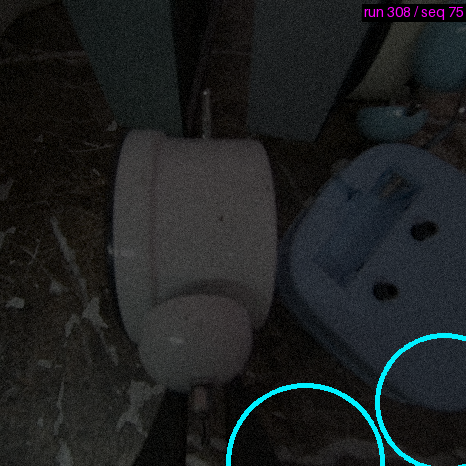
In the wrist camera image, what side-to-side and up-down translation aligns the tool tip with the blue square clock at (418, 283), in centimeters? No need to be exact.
8 centimetres to the right and 3 centimetres up
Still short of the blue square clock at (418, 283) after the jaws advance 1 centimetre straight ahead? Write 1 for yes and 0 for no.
1
